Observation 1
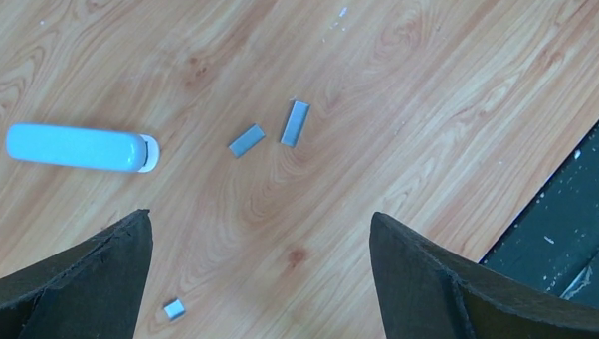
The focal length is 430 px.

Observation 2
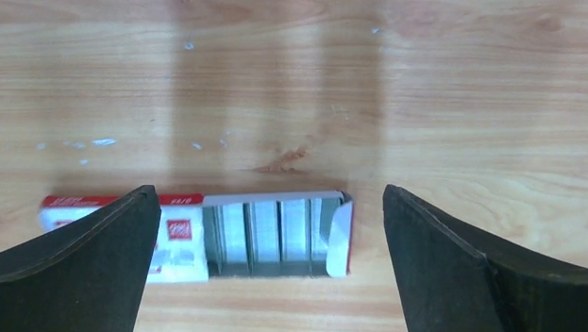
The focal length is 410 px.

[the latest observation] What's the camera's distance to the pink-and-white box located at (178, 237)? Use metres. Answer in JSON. {"answer_m": 0.169}
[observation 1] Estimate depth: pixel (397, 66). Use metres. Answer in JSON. {"answer_m": 0.349}
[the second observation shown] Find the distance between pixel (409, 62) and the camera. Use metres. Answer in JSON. {"answer_m": 0.154}
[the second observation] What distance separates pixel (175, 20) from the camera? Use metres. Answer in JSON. {"answer_m": 0.143}
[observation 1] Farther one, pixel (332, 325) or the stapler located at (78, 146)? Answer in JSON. {"answer": "pixel (332, 325)"}
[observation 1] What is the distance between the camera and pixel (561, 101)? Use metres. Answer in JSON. {"answer_m": 0.358}
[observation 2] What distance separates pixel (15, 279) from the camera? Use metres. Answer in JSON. {"answer_m": 0.067}
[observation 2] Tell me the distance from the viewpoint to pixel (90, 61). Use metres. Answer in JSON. {"answer_m": 0.148}
